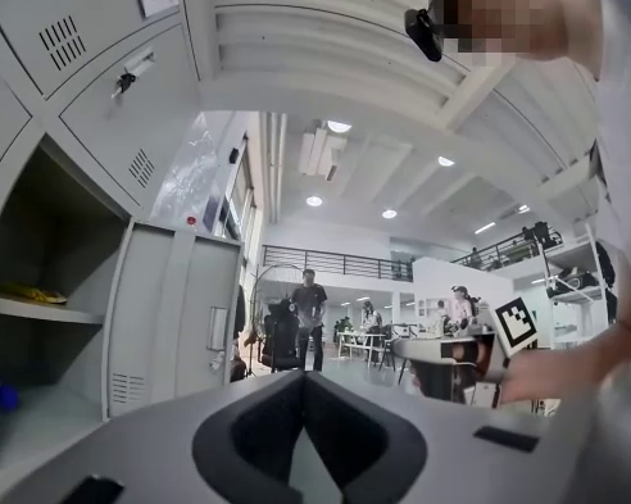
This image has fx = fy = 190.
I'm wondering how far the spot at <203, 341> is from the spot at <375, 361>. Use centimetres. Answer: 459 centimetres.
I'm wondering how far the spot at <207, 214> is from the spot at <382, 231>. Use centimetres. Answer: 661 centimetres.
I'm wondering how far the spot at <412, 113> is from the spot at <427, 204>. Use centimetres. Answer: 544 centimetres.
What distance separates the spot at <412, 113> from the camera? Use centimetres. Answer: 129 centimetres.
